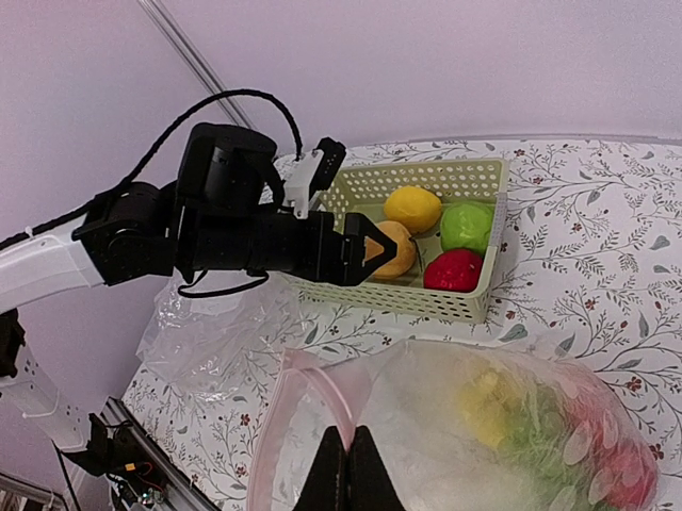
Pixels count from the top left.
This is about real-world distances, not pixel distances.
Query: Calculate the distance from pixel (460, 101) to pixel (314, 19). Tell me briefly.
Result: About 0.298 m.
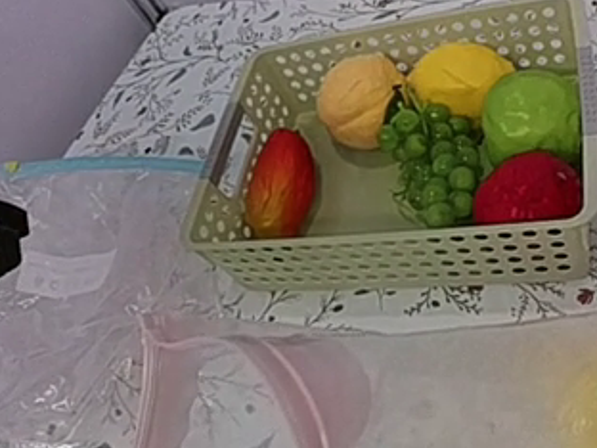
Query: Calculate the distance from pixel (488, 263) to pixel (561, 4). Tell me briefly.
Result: About 0.208 m.
